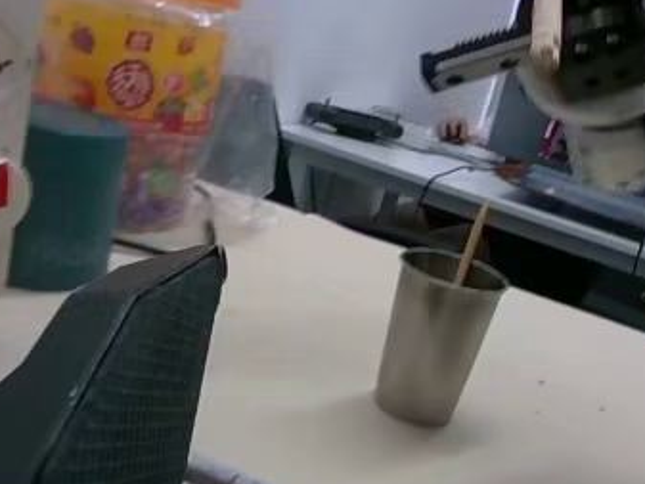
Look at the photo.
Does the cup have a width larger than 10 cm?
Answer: no
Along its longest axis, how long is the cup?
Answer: 9.4 cm
